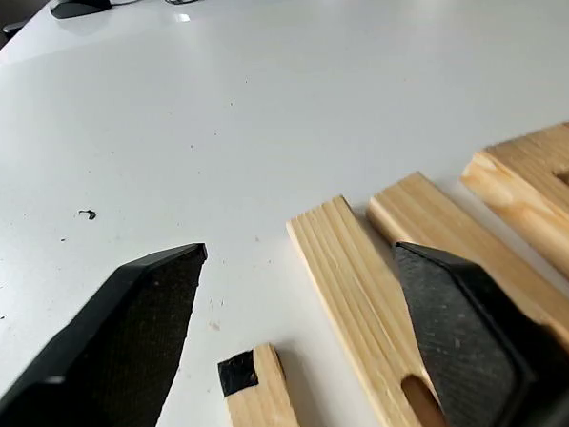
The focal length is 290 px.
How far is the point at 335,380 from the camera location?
0.400 feet

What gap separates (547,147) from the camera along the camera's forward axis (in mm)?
161

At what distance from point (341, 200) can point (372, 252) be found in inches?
1.48

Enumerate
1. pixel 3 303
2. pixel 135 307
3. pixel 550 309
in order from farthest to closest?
pixel 3 303
pixel 550 309
pixel 135 307

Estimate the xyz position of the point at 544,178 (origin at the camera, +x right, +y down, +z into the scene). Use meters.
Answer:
(0.135, -0.018, 0.148)

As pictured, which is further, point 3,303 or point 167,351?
point 3,303

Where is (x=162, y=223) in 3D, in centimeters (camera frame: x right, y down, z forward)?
(-8.3, 0.7, 19.7)

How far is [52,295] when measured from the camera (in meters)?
0.167

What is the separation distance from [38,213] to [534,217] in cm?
31.9

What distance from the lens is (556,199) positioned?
0.139 metres

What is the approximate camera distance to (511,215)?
6.25 inches

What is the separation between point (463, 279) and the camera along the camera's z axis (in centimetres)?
6.3

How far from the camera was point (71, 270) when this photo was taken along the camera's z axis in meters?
0.179

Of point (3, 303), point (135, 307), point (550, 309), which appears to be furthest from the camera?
point (3, 303)

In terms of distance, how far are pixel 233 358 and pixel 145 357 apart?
0.071 m

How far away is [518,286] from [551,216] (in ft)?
0.144

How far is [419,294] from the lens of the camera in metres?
0.079

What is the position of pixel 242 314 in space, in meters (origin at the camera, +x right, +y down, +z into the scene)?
(-0.022, 0.052, 0.147)

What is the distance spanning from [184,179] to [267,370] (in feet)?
0.512

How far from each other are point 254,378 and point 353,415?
0.141 ft

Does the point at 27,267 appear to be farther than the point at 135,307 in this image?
Yes

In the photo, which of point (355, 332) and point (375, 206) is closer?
point (355, 332)

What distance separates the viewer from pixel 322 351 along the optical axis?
131mm
